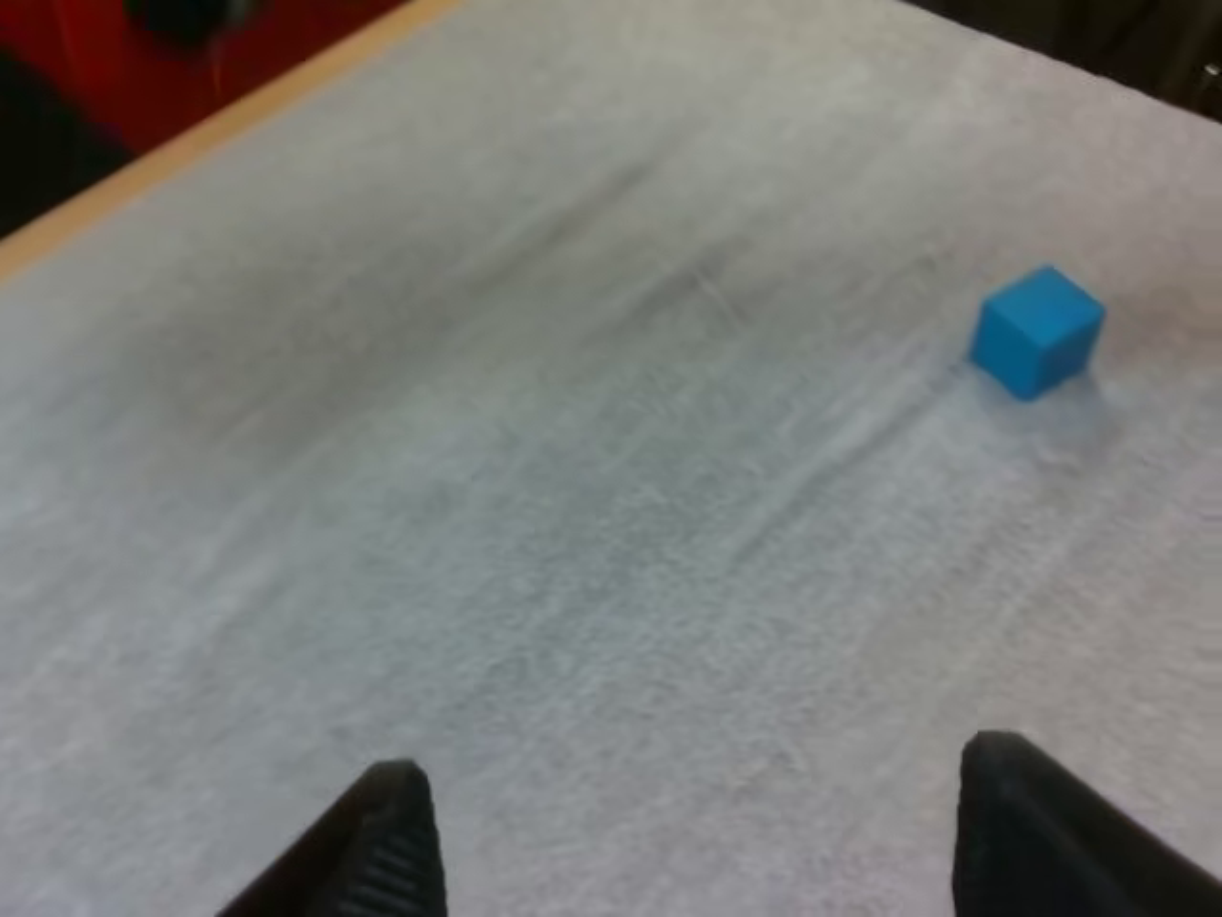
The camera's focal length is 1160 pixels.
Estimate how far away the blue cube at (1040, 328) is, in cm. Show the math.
Real size ≈ 5.4 cm
Edge pixels: (998, 379), (1076, 285)
Apparent size = √((1076 - 998)² + (379 - 285)²) = 122 px
Depth = focal length × real size / apparent size = 1160 × 5.4 / 122 = 51.3 cm
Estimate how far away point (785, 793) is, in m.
0.44
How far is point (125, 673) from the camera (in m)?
0.50
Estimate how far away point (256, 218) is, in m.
0.68
